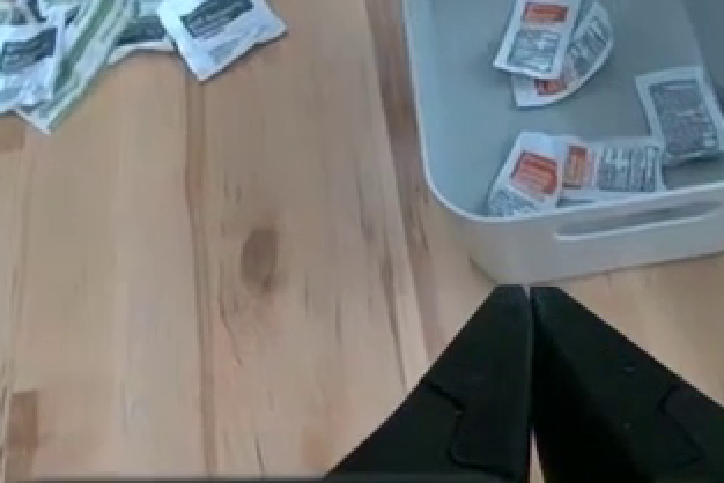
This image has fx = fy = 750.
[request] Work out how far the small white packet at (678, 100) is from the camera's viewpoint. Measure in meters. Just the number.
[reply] 0.34
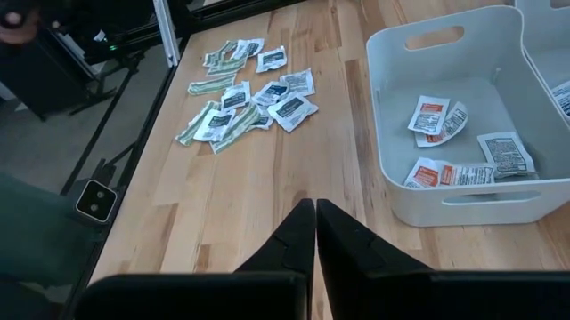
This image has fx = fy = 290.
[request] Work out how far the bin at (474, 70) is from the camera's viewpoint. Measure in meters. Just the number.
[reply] 0.32
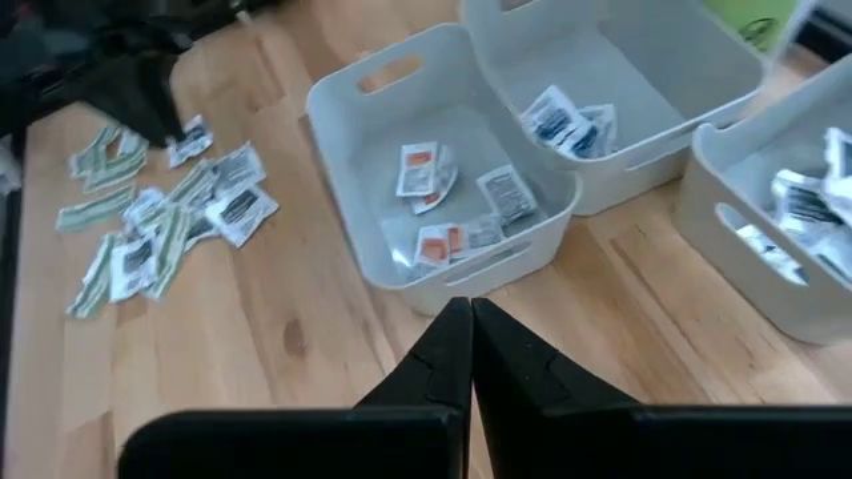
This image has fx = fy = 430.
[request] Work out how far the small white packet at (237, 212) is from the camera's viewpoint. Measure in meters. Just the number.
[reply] 0.39
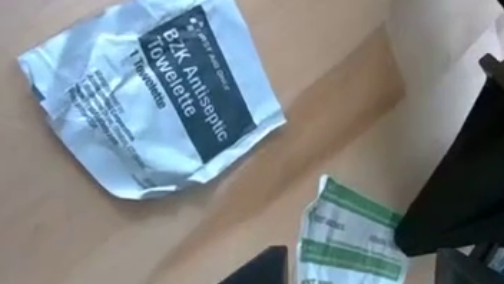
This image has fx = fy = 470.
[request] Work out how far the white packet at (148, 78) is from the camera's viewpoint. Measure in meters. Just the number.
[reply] 0.11
